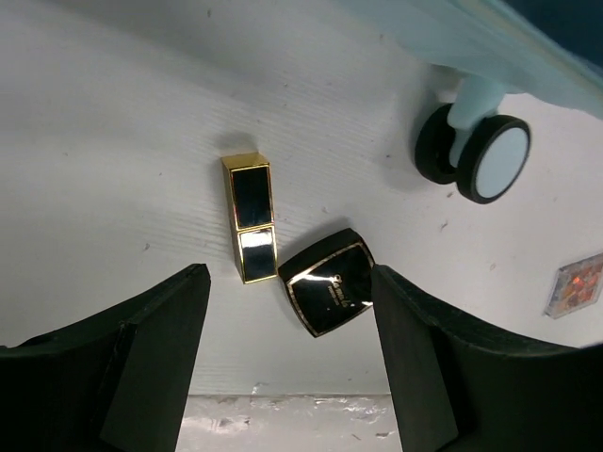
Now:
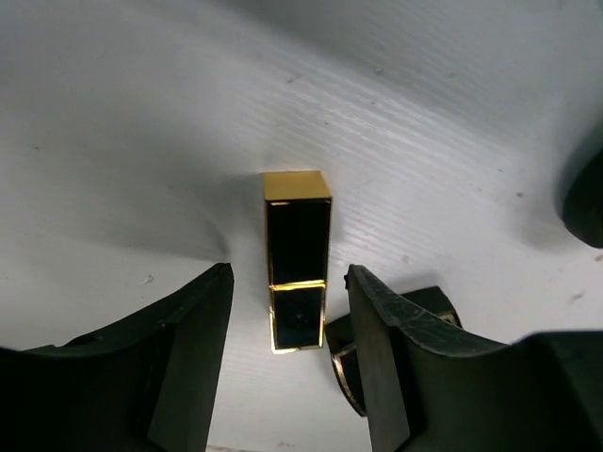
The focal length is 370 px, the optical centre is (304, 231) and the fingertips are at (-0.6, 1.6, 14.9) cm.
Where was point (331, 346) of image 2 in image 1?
[283, 275]
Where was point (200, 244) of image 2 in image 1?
[184, 212]
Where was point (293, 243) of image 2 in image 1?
[248, 197]
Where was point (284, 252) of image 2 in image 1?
[243, 204]
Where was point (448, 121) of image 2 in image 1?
[333, 112]
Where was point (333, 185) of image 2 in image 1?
[268, 160]
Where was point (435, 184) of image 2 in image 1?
[333, 153]
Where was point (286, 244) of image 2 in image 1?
[244, 198]
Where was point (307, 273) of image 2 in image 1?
[261, 219]
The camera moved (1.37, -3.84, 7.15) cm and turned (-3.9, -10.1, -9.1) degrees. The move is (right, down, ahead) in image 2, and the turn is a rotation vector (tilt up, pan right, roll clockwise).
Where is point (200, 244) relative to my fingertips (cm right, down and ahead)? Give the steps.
Same point in image 1: (184, 212)
Lens distortion: small
Without the rotation = (184, 212) rotated by (3.9, 10.1, 9.1) degrees = (258, 175)
Shift in y = 175 − 244 = -69 px
Pixels from centre = 175 − 231 = -56 px
Depth = (focal length × move down − pixels from centre × move ahead) / shift = (370 × (-3.84) − (-56) × 7.15) / (-69) = (-1420.8 − (-400.4)) / (-69) = -1020.4 / (-69) = 14.8 cm
Right of the camera = (x − centre x) × depth / focal length = (200 − 304) × 14.8 / 370 = -4.2 cm
Down from the camera = (y − centre y) × depth / focal length = (244 − 231) × 14.8 / 370 = 0.5 cm
Offset = (right, down, depth) − fingertips = (-4.2, 0.5, 14.8) − (-0.6, 1.6, 14.9) = (-3.6, -1.1, -0.1) cm
Between the fingers? maybe
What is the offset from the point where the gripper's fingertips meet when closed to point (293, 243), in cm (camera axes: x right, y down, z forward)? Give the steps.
Same point in image 1: (248, 197)
Lens distortion: small
Without the rotation = (248, 197) rotated by (3.9, 10.1, 9.1) degrees = (321, 169)
Shift in y = 169 − 243 = -74 px
Pixels from centre = 169 − 231 = -62 px
Depth = (focal length × move down − pixels from centre × move ahead) / shift = (370 × (-3.84) − (-62) × 7.15) / (-74) = (-1420.8 − (-443.3)) / (-74) = -977.5 / (-74) = 13.2 cm
Right of the camera = (x − centre x) × depth / focal length = (293 − 304) × 13.2 / 370 = -0.4 cm
Down from the camera = (y − centre y) × depth / focal length = (243 − 231) × 13.2 / 370 = 0.4 cm
Offset = (right, down, depth) − fingertips = (-0.4, 0.4, 13.2) − (-0.6, 1.6, 14.9) = (0.2, -1.2, -1.7) cm
Between the fingers? no
